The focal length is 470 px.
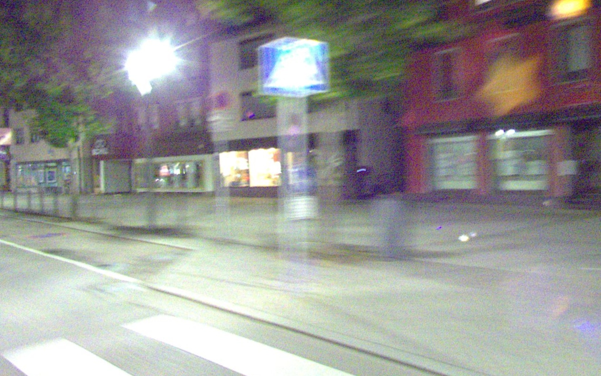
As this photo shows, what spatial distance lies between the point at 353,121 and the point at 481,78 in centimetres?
644

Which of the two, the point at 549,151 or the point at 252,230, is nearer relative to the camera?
the point at 252,230

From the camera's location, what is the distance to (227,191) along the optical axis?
26998 millimetres

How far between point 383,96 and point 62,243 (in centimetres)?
814

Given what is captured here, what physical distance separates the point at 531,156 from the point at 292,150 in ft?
38.8

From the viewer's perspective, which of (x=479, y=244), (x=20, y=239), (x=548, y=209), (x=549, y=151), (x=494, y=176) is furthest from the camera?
(x=494, y=176)

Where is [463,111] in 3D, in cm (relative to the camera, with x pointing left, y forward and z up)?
(-619, 1728, 281)

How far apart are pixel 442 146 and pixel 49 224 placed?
1432 cm

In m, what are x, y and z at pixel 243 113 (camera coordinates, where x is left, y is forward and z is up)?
(3.03, 25.90, 3.97)

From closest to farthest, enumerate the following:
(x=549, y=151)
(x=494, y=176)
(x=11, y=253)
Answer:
(x=11, y=253) < (x=549, y=151) < (x=494, y=176)

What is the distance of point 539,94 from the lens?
14974 millimetres

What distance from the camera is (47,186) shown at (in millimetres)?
41397

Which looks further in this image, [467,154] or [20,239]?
[467,154]

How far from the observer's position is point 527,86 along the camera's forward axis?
602 inches

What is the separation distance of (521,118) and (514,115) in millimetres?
754

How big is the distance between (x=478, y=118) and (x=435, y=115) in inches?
74.7

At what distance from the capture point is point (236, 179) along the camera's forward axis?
27291 mm

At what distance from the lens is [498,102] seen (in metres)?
16.1

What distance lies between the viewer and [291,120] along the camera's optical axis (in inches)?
899

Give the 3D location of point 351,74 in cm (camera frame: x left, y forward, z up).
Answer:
(-86, 765, 181)

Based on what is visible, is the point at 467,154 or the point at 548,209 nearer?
the point at 548,209

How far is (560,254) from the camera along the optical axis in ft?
25.9

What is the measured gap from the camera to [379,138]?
75.8 feet
